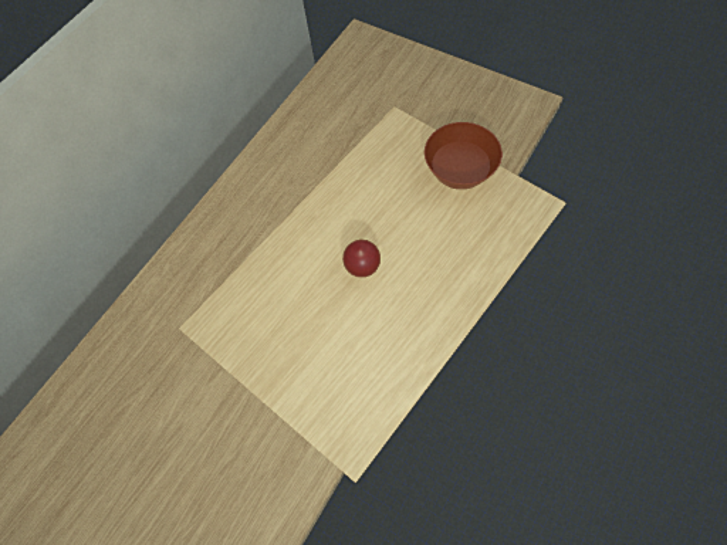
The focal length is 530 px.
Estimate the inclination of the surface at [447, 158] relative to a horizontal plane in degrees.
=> Approximately 0°
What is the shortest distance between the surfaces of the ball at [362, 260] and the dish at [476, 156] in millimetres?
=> Approximately 178 millimetres
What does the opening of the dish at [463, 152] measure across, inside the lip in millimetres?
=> Approximately 140 millimetres
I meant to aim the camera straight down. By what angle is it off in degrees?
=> Approximately 25°
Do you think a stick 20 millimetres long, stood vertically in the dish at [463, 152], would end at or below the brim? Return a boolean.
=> True
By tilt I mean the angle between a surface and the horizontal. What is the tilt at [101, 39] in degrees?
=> Approximately 90°
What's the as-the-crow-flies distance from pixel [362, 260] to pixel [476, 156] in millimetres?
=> Approximately 331 millimetres
